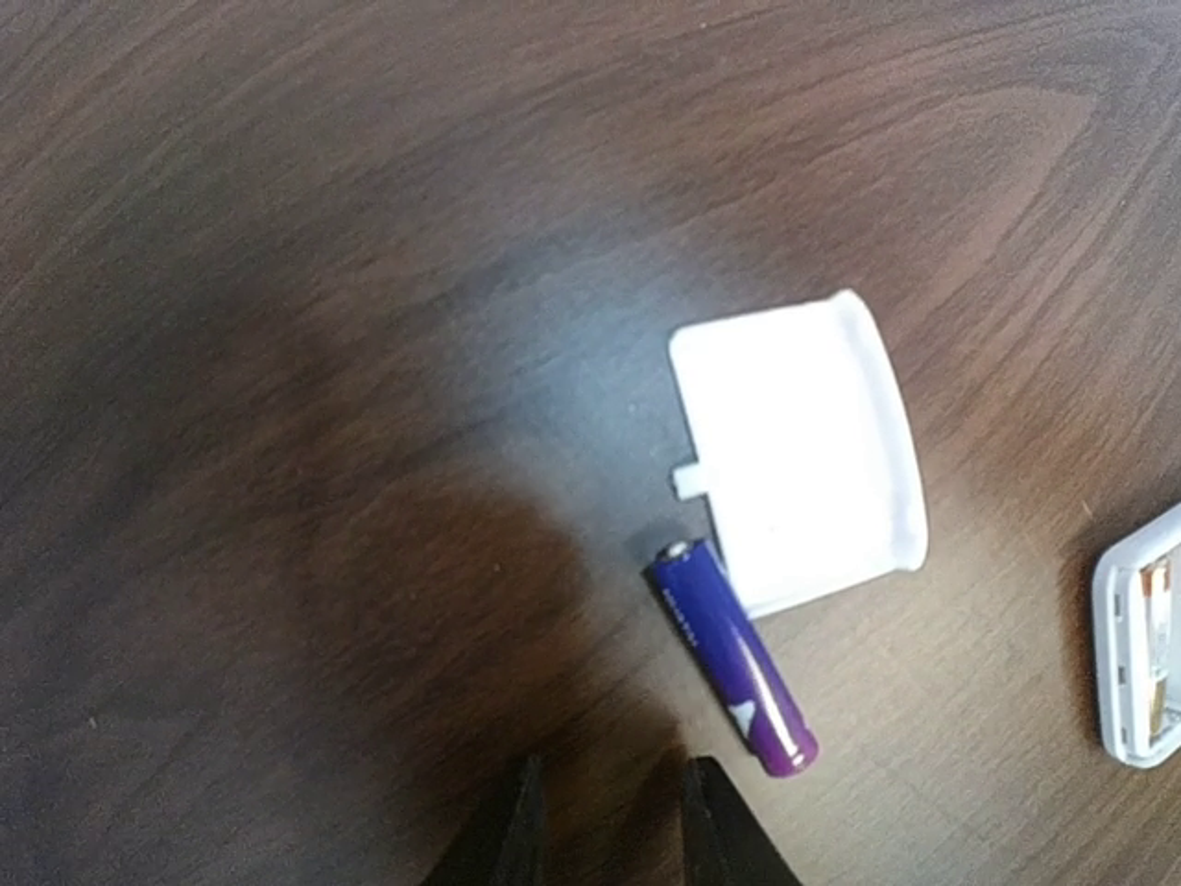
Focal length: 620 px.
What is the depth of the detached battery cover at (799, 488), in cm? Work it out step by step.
True span: about 5.0 cm
Edges: (756, 315), (825, 593)
Span in pixels = sqrt((825 - 756)^2 + (593 - 315)^2) = 286 px
Depth = focal length * true span / span in pixels = 620 * 5.0 / 286 = 10.8 cm
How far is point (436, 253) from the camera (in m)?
0.100
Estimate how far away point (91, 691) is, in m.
0.088
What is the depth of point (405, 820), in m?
0.093
